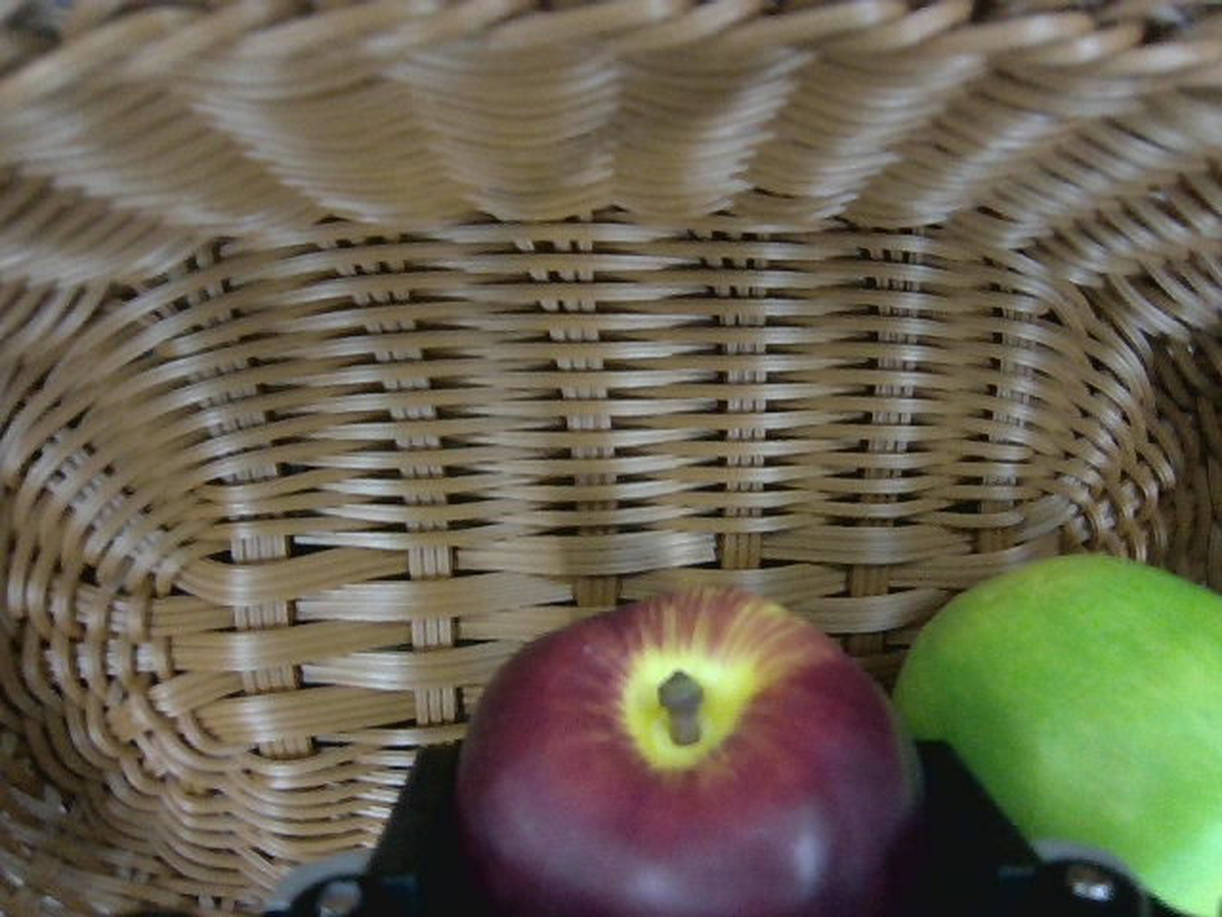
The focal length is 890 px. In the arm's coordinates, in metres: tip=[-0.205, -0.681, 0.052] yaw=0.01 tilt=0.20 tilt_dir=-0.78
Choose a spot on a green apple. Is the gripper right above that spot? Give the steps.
Green apple: at (1066, 677)
Going straight down, the gripper lands at: (644, 677)
Gap right in the image ≈ 0.069 m
Gap up in the image ≈ 0.017 m
Image right, in the arm's axes = (cos(yaw), sin(yaw)) = (cos(0.01), sin(0.01)) = (1.000, 0.010)
Image up, in the arm's axes = (-sin(yaw), cos(yaw)) = (-0.010, 1.000)
Move = gap right × image right + gap up × image up = 0.069 × (1.000, 0.010) + 0.017 × (-0.010, 1.000) = (0.069, 0.018) m
Target = tip + move = (-0.205, -0.681) + (0.069, 0.018) = (-0.136, -0.663) m
Length of the move = √(0.069² + 0.018²) = 0.071 m
Lined up (within 0.02 m)? 0.071 ≥ 0.02, so no
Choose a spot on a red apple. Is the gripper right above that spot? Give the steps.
Red apple: at (680, 755)
Going straight down, the gripper lands at: (644, 677)
Gap right in the image ≈ -0.006 m (as if seen from straight overhead; perspective puts the point's pixel right of the landing spot)
Gap up in the image ≈ 0.024 m (as if seen from straight overhead; perspective puts the point's pixel below the landing spot)
Image right, in the arm's axes = (cos(yaw), sin(yaw)) = (cos(0.01), sin(0.01)) = (1.000, 0.010)
Image up, in the arm's axes = (-sin(yaw), cos(yaw)) = (-0.010, 1.000)
Move = gap right × image right + gap up × image up = -0.006 × (1.000, 0.010) + 0.024 × (-0.010, 1.000) = (-0.006, 0.024) m
Target = tip + move = (-0.205, -0.681) + (-0.006, 0.024) = (-0.211, -0.657) m
Length of the move = √((-0.006)² + 0.024²) = 0.025 m
Lined up (within 0.02 m)? 0.025 ≥ 0.02, so no
